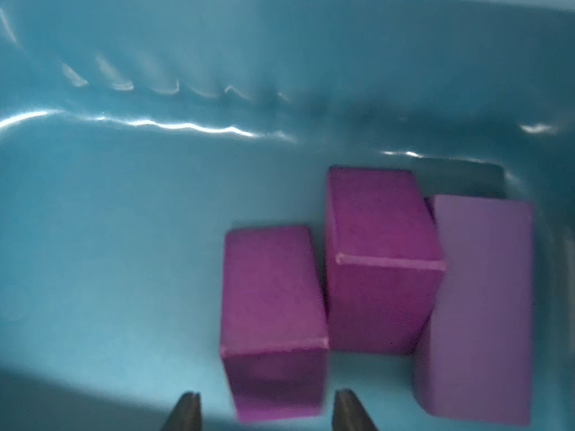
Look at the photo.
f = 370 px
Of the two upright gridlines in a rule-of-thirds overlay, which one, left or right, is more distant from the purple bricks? Left.
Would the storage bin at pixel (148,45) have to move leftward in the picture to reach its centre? No.
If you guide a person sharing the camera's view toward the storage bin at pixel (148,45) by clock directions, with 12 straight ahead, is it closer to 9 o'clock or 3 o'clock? 9 o'clock.
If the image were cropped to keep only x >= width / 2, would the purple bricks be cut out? No.
